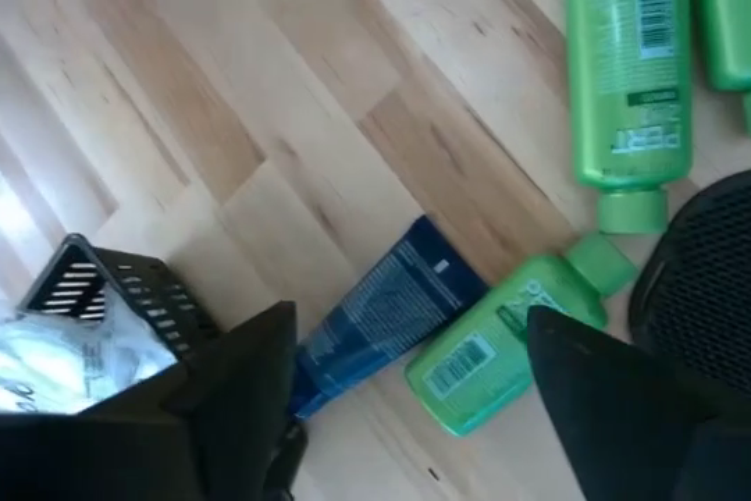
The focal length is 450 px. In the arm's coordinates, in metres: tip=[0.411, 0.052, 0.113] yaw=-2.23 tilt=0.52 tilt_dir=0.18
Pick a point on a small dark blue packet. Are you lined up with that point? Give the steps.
Small dark blue packet: pixel (422, 285)
Spot straight below the gripper: (477, 298)
Offset right in the image ≈ -0.027 m
Offset up in the image ≈ 0.003 m
Image right, in the arm's axes = (cos(yaw), sin(yaw)) = (cos(-2.23), sin(-2.23)) = (-0.612, -0.790)
Image up, in the arm's axes = (-sin(yaw), cos(yaw)) = (0.790, -0.612)
Move = offset right * image right + offset up * image up = -0.027 * (-0.612, -0.790) + 0.003 * (0.790, -0.612) = (0.019, 0.019) m
Target = tip + move = (0.411, 0.052) + (0.019, 0.019) = (0.430, 0.071) m
Length of the move = sqrt(0.019^2 + 0.019^2) = 0.027 m
Lined up (within 0.02 m)? 0.027 >= 0.02, so no
